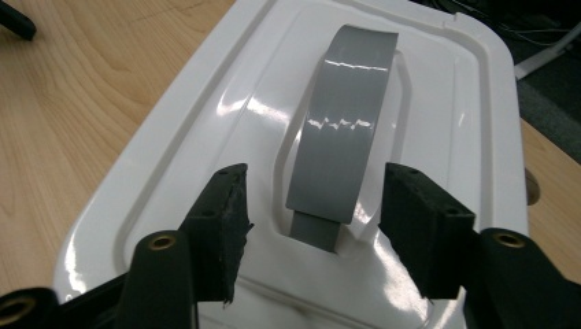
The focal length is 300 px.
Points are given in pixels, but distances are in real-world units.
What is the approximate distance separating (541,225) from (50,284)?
1.374 ft

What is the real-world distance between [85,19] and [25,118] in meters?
0.14

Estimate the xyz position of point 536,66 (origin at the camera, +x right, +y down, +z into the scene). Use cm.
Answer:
(117.9, -47.0, 141.4)

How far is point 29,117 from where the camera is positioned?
0.27 meters

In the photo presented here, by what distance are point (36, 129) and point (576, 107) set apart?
1.89 metres

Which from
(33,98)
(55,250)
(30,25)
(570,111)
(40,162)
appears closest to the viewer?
(55,250)

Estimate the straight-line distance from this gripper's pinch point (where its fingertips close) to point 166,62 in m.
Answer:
0.27

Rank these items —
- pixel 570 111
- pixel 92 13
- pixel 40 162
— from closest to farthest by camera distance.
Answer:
pixel 40 162 → pixel 92 13 → pixel 570 111

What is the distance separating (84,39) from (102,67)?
4.9cm

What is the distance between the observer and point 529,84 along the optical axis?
4.547ft

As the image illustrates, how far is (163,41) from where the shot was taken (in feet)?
1.08

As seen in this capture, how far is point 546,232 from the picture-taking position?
28.1 centimetres

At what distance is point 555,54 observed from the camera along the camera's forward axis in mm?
1451

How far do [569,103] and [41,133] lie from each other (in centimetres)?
187.6

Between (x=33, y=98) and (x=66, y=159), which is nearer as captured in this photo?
(x=66, y=159)

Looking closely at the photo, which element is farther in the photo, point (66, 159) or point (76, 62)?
point (76, 62)

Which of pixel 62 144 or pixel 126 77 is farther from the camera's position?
pixel 126 77

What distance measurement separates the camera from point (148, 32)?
334 millimetres

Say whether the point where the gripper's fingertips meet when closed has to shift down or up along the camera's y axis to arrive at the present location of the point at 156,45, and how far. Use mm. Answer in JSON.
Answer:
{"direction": "up", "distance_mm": 137}

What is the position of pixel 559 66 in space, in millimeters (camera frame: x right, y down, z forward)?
(1346, -491, 1478)

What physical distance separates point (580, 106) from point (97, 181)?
1879 mm

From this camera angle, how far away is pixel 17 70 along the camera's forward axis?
0.29 m

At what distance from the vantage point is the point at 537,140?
1.100 feet

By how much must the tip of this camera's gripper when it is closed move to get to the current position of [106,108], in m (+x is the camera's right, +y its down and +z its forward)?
(-0.183, -0.059, 0.168)

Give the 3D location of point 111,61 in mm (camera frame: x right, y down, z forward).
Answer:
(-186, -108, 308)

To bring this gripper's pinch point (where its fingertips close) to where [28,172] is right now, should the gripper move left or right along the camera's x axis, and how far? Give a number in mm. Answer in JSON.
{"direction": "left", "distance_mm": 223}

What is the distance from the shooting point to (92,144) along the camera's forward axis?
0.26 metres
